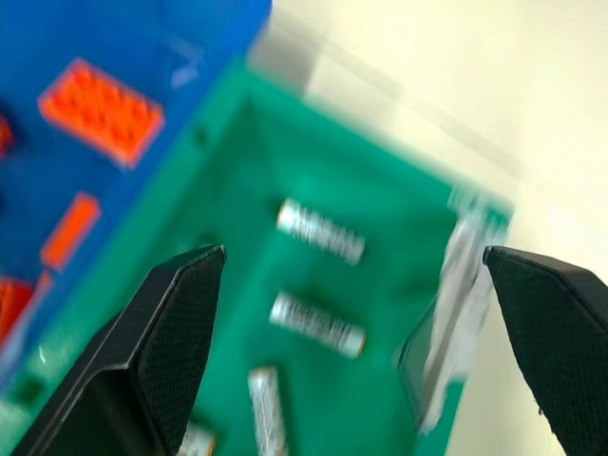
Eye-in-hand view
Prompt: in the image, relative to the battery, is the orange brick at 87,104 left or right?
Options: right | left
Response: left

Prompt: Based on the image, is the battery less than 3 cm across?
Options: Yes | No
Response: Yes

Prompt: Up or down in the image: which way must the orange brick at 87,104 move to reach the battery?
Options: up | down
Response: down

